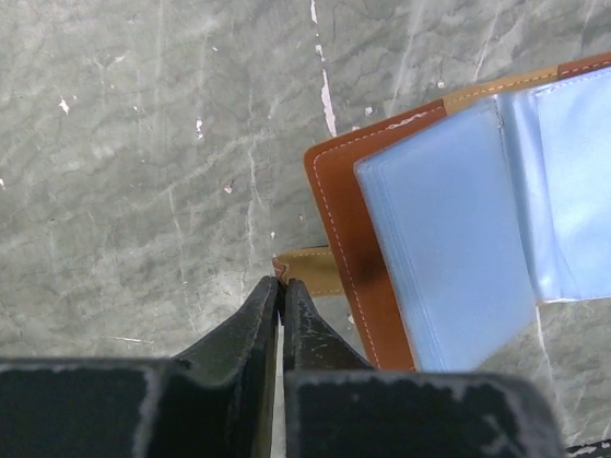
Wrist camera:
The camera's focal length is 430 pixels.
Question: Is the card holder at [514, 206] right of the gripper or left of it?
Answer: Right

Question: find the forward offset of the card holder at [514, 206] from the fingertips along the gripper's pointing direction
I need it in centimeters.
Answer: 3cm

